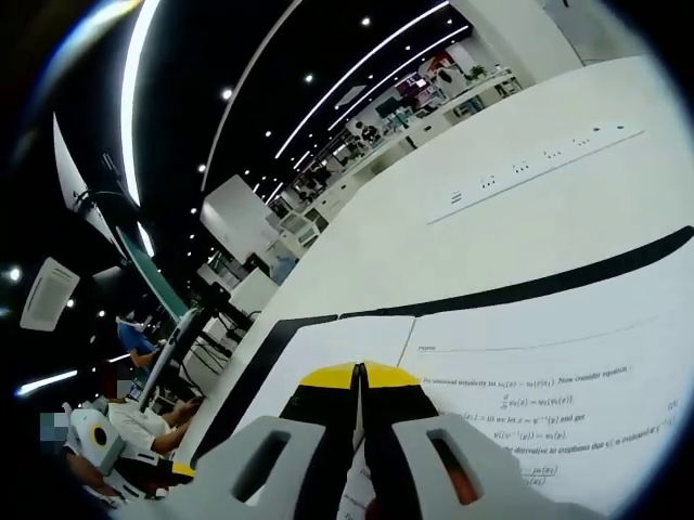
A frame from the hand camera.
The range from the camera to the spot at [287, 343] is 0.274 meters.
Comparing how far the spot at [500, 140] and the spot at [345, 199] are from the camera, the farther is the spot at [345, 199].
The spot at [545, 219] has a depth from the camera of 0.117 meters.
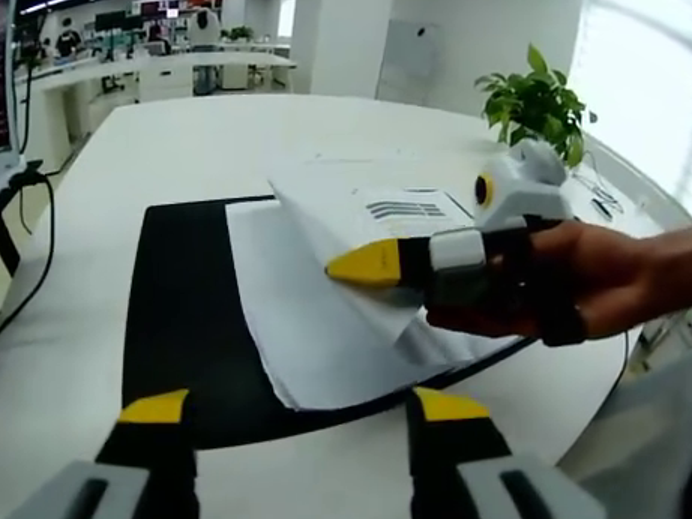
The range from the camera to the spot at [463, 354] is 0.272 meters.
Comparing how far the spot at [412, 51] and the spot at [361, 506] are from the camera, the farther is the spot at [412, 51].
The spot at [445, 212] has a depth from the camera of 0.483 meters.
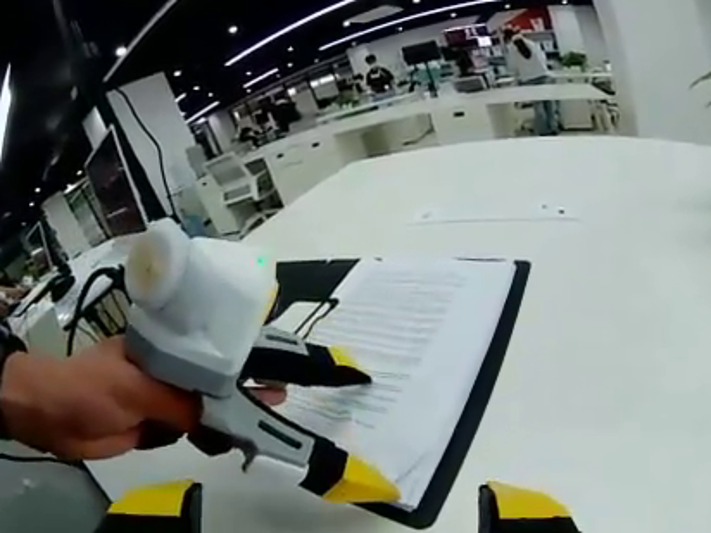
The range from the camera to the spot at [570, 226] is 0.448 meters.
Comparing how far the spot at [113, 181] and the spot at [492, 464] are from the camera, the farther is the spot at [113, 181].
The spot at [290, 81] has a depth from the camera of 5.415 meters.
